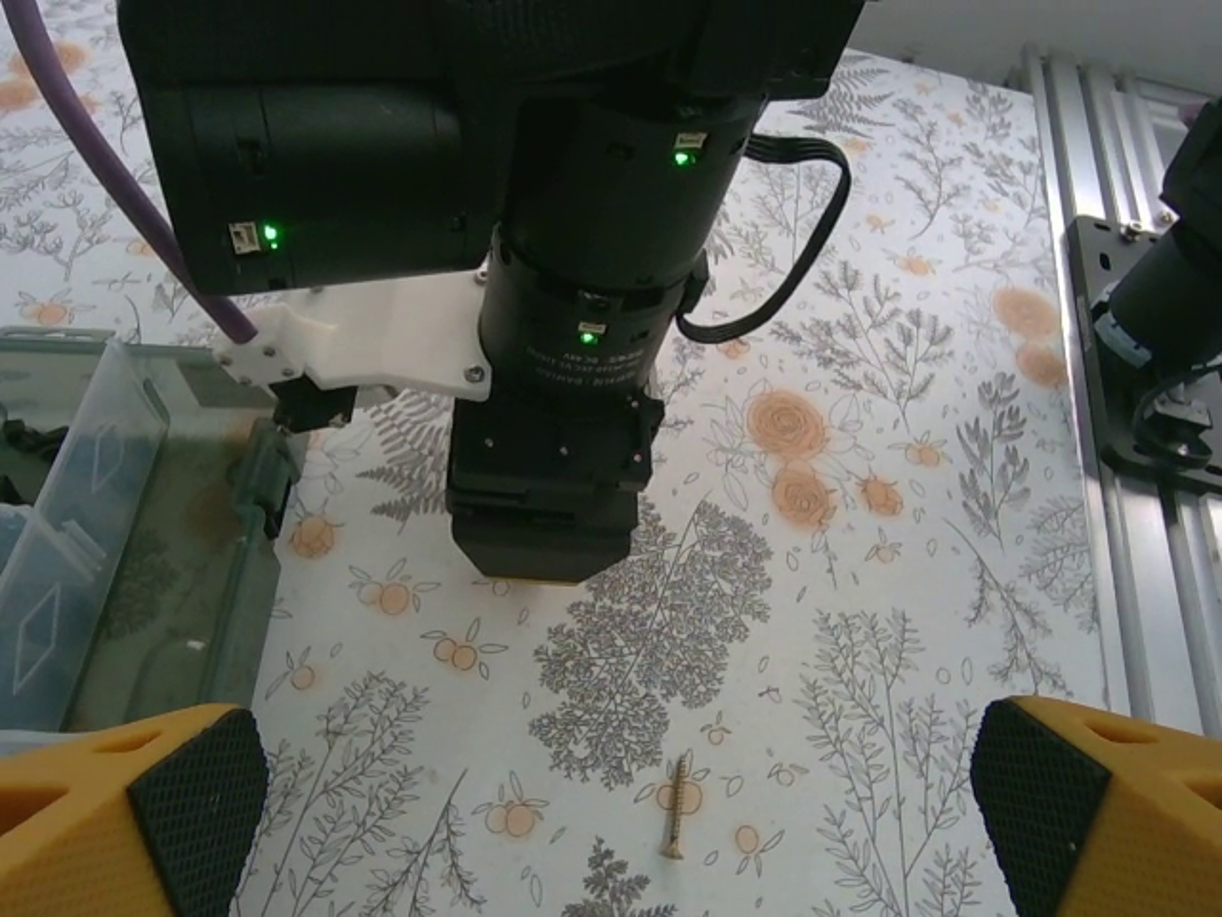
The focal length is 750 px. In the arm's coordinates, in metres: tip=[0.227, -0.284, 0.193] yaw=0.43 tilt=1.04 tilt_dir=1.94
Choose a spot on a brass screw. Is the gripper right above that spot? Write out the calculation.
Brass screw: pixel (680, 768)
Going straight down, the gripper lands at: (566, 878)
Error right in the picture ~ 0.040 m
Error up in the picture ~ 0.035 m
Picture right, in the arm's axes = (cos(yaw), sin(yaw)) = (cos(0.43), sin(0.43)) = (0.909, 0.417)
Picture up, in the arm's axes = (-sin(yaw), cos(yaw)) = (-0.417, 0.909)
Move = error right * picture right + error up * picture up = 0.040 * (0.909, 0.417) + 0.035 * (-0.417, 0.909) = (0.022, 0.048) m
Goal = tip + move = (0.227, -0.284) + (0.022, 0.048) = (0.249, -0.236) m
Distance to move = sqrt(0.022**2 + 0.048**2) = 0.053 m
Lined up (within 0.02 m)? 0.053 >= 0.02, so no
